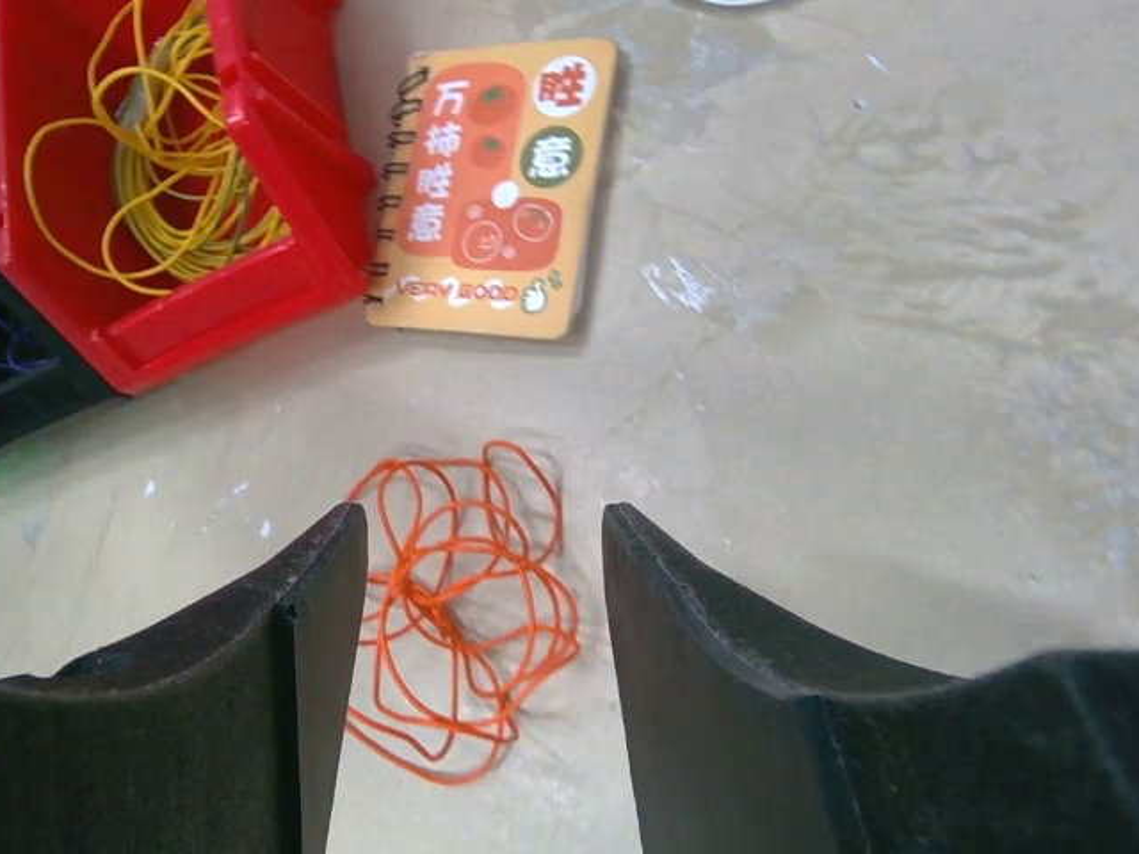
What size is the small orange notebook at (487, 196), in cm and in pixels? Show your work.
Actual size ≈ 10.4 cm
Edge pixels: (467, 332), (511, 45)
Size in pixels = √((511 − 467)² + (332 − 45)²) = 290 px
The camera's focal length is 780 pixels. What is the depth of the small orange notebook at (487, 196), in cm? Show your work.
Distance from the camera = focal length × actual size ÷ size in pixels = 780 × 10.4 ÷ 290 = 28.0 cm
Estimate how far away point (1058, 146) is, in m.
0.201
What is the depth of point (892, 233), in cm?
21.6
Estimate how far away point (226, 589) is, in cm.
10.0
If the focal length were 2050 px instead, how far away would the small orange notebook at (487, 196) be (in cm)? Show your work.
Distance from the camera = focal length × actual size ÷ size in pixels = 2050 × 10.4 ÷ 290 = 73.5 cm
